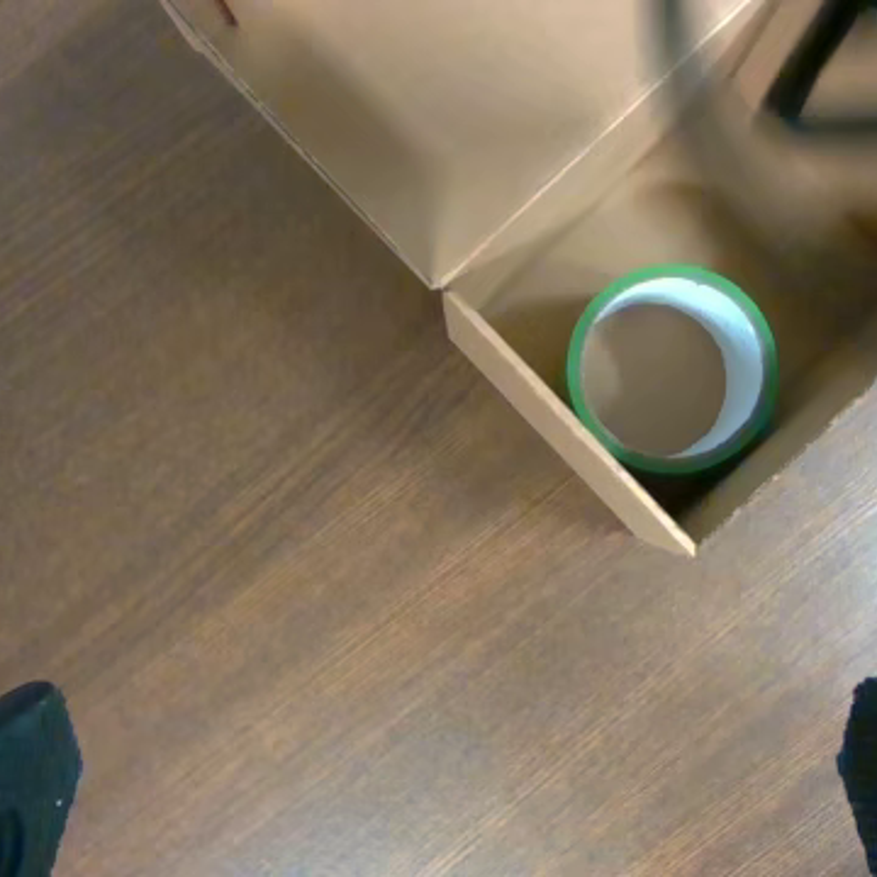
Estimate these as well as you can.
The arm's lateral step to align the jaws with the green tape roll is 9 centimetres right.
The green tape roll lies at roughly 35 centimetres from the camera.
